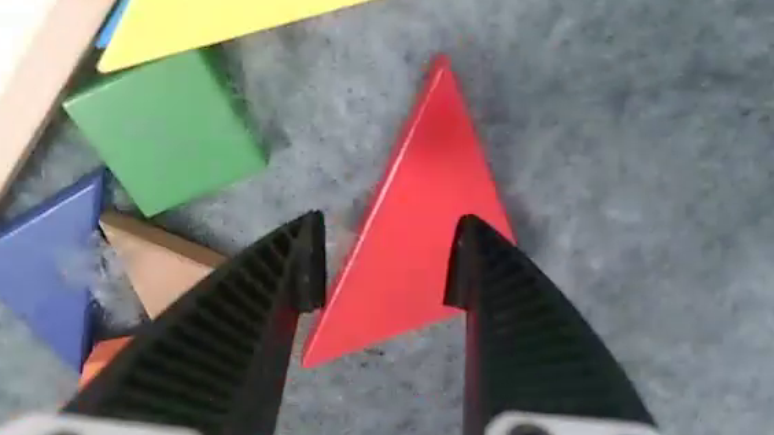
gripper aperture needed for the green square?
Approximately 0.037 m.
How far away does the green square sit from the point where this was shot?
Approximately 0.150 m.
